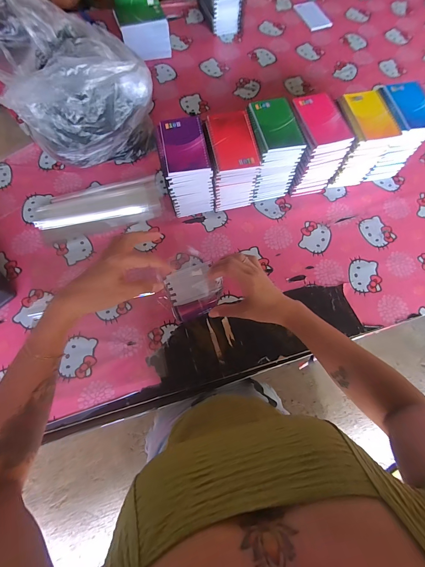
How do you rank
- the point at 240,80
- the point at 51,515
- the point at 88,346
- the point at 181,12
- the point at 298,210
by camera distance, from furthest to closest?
the point at 51,515
the point at 181,12
the point at 240,80
the point at 298,210
the point at 88,346

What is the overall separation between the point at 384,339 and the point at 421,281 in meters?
1.03

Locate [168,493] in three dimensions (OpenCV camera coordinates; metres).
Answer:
(-0.035, 0.169, 0.223)

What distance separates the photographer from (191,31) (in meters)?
0.93

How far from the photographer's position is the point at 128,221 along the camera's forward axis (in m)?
0.67

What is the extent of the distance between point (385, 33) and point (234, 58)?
22.03 inches

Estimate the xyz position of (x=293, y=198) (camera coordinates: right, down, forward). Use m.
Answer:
(0.202, -0.214, 0.693)

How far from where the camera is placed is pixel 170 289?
46.7cm

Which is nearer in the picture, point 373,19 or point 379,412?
point 379,412

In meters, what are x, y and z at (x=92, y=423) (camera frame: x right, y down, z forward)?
(-0.228, 0.266, 0.525)

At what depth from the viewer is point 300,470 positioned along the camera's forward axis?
0.23m

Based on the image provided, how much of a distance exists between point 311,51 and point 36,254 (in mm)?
1032

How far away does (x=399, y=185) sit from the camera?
724 mm

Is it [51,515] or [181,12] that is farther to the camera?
[51,515]

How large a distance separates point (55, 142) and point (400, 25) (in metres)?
1.26

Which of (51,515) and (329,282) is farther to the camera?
(51,515)

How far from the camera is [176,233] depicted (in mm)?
652

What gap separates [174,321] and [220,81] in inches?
29.41

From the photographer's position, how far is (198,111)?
2.612 ft

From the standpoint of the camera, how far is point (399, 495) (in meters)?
0.21

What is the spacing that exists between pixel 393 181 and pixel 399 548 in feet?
2.58

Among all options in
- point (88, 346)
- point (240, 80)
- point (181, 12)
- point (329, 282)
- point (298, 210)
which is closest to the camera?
point (88, 346)

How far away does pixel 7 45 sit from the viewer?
1.856 ft
